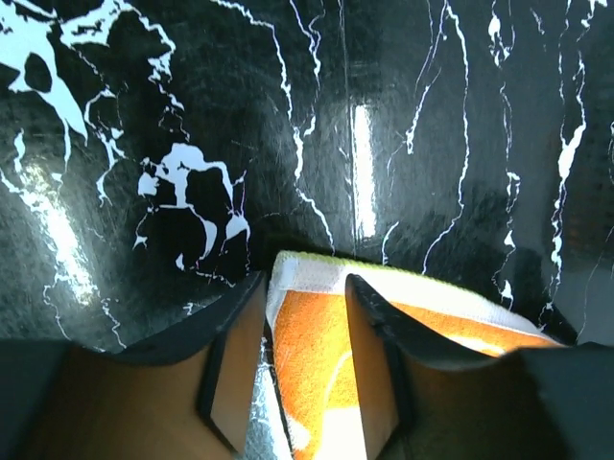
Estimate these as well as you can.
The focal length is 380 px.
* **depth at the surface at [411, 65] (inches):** 5.6
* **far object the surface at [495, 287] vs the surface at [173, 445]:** surface at [495, 287]
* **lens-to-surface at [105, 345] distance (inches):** 5.5
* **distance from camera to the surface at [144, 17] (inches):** 4.2
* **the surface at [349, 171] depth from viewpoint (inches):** 5.9
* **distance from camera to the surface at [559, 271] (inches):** 8.9
